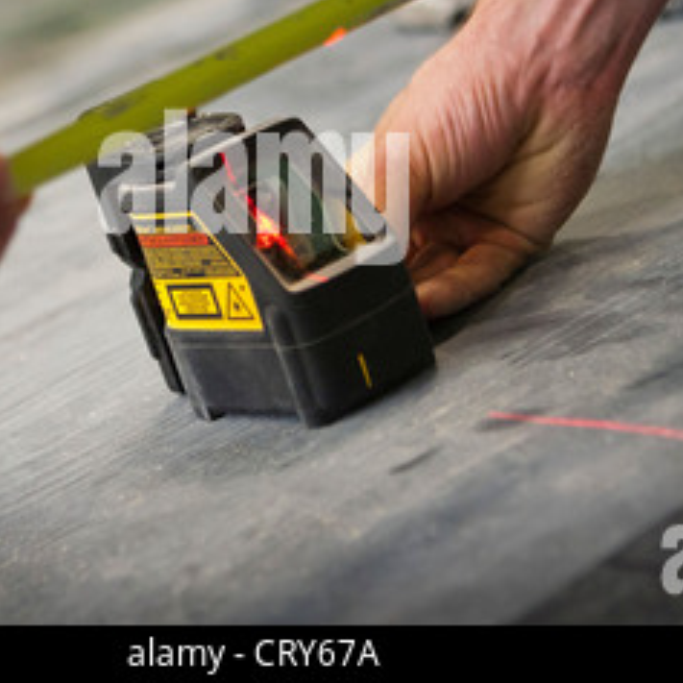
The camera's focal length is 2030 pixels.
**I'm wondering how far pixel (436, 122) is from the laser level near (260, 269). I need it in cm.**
They're about 10.8 cm apart.

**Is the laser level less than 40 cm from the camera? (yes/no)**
No

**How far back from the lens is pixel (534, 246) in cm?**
Roughly 72.1 cm from the viewpoint.

